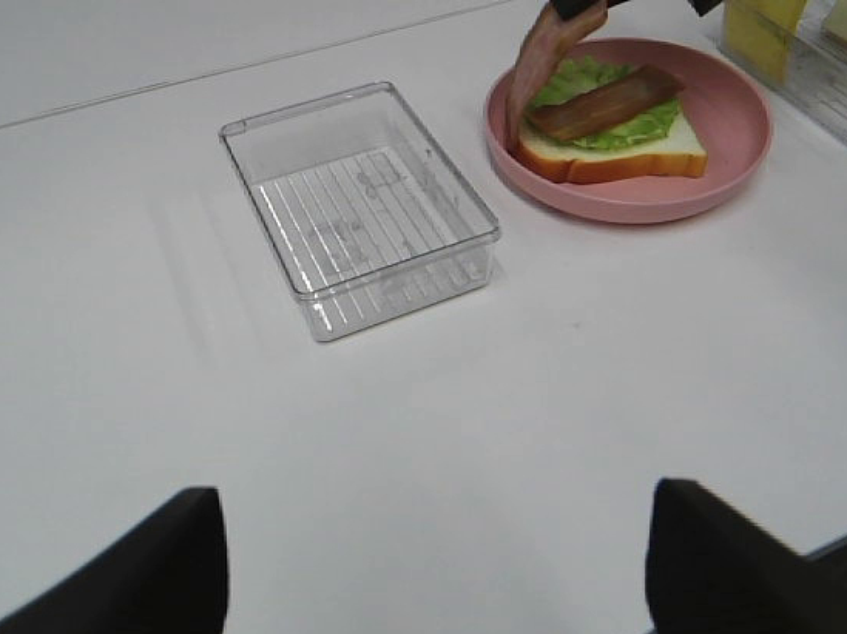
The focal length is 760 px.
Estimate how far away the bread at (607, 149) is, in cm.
54.5
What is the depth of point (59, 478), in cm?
41.5
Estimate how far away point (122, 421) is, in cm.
43.8
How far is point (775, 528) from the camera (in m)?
0.38
